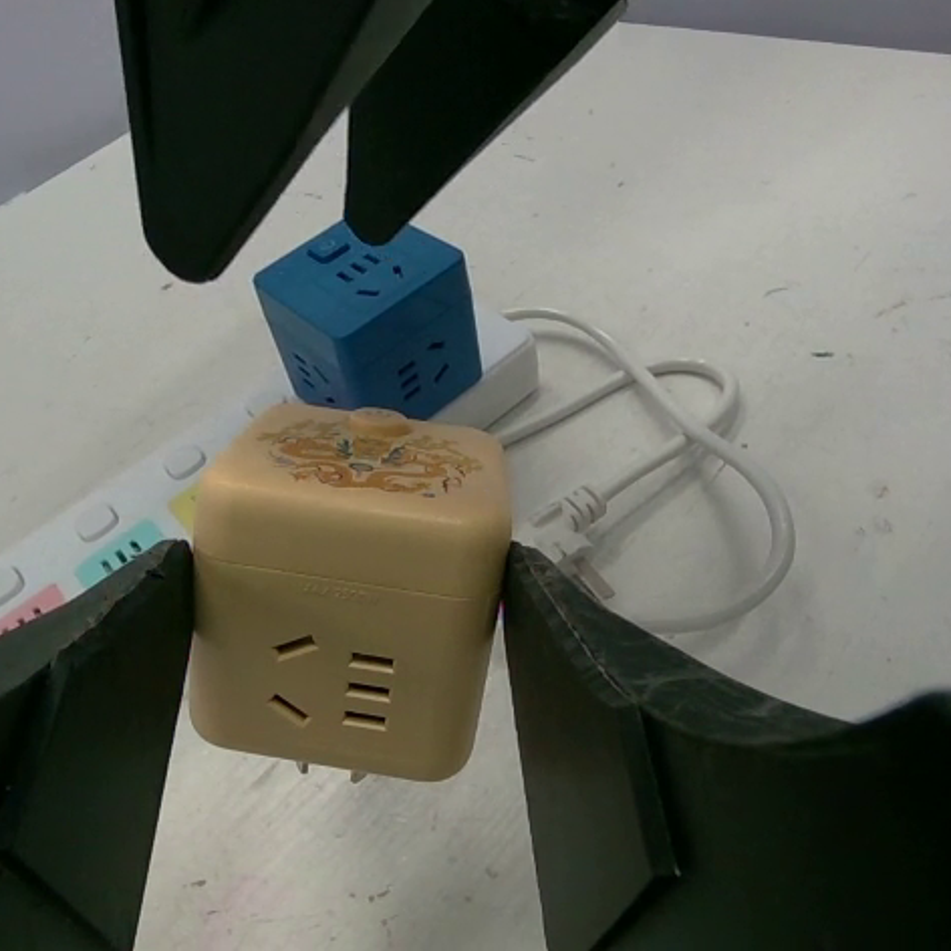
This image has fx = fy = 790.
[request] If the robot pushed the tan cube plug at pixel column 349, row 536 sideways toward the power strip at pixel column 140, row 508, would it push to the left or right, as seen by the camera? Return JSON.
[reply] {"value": "left"}
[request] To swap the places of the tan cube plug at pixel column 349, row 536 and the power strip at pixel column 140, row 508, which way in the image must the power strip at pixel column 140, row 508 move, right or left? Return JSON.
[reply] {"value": "right"}
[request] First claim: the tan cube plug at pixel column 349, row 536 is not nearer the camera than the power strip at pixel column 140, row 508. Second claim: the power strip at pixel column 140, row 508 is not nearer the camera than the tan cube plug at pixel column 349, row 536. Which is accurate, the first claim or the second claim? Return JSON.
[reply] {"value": "the second claim"}
